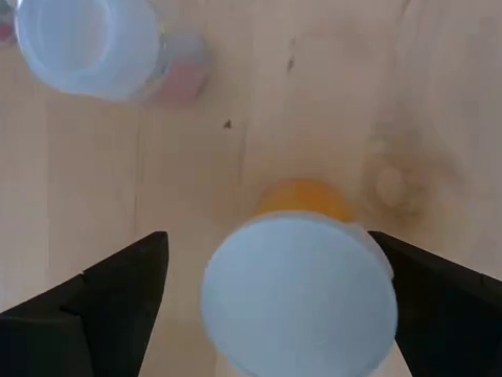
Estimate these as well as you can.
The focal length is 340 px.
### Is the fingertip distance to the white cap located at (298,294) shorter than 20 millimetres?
No.

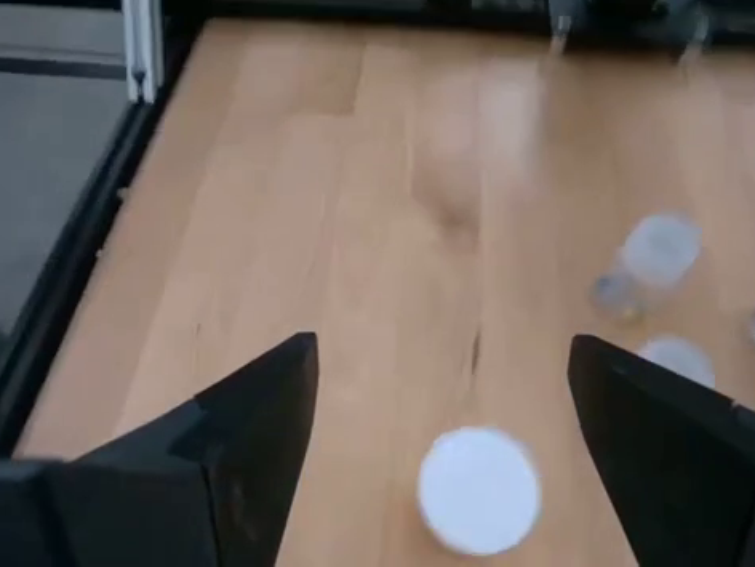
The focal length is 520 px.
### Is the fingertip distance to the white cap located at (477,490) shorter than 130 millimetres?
Yes.

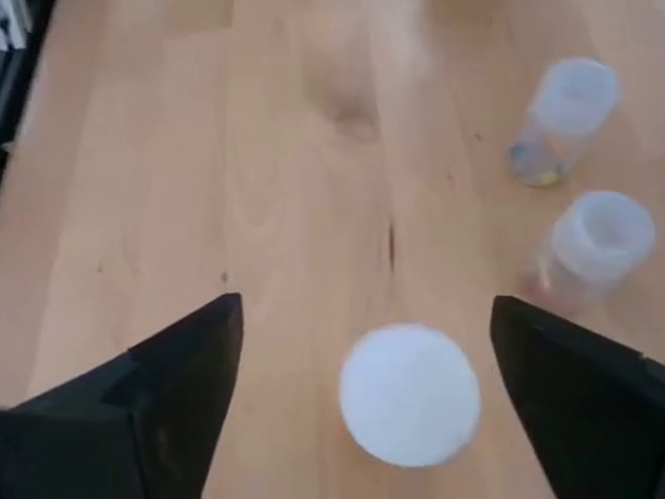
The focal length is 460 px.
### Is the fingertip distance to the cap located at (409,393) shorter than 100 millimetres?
Yes.

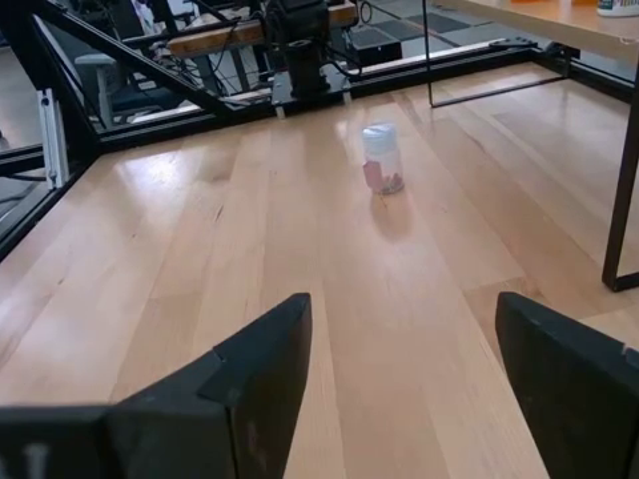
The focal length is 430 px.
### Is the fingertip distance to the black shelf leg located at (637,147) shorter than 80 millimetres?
No.

